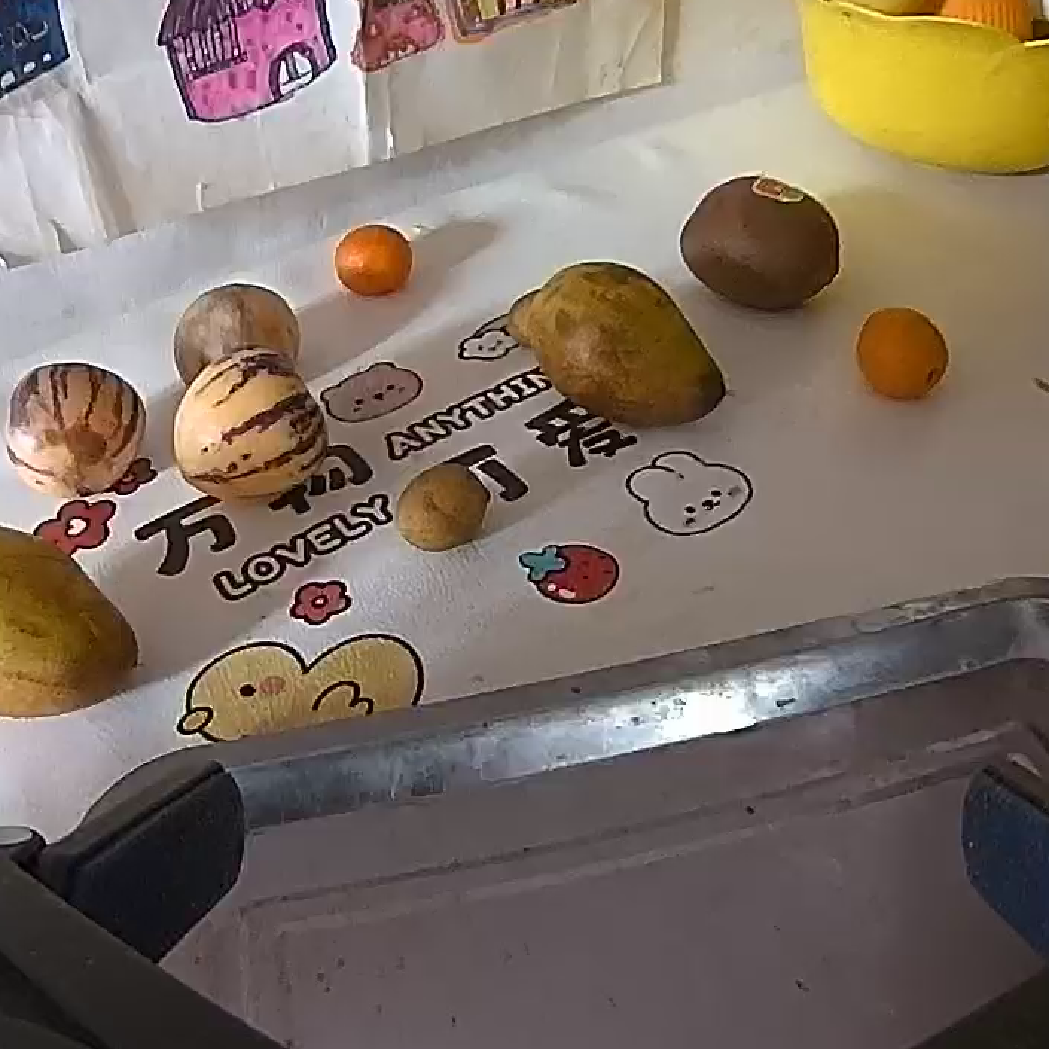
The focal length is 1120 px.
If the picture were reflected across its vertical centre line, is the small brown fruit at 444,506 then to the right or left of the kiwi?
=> Right.
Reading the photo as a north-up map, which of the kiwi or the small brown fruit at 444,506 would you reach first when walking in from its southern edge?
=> The small brown fruit.
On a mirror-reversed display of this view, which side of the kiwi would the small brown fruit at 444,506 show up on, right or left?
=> Right.
